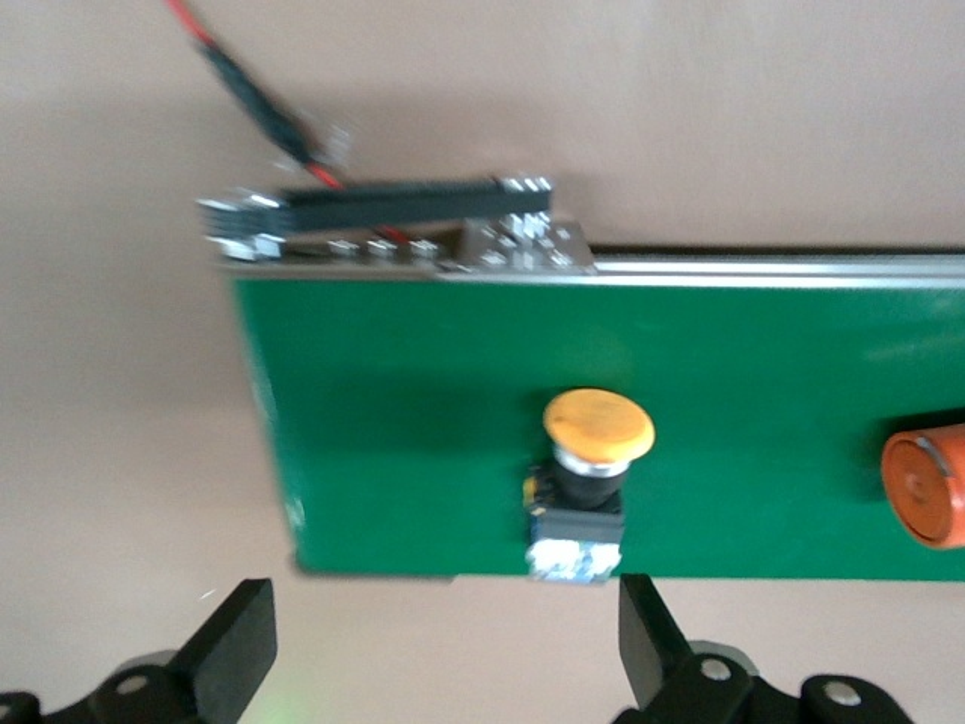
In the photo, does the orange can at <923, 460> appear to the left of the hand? No.
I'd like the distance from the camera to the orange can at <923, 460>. ~21.1 centimeters.
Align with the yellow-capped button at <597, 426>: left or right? Right.
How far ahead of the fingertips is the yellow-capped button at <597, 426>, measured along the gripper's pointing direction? ~5.5 centimeters.
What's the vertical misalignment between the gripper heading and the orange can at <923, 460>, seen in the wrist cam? 2.4 centimeters up.
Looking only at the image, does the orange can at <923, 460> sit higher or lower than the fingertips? Higher.
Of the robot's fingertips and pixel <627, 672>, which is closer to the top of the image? The robot's fingertips.
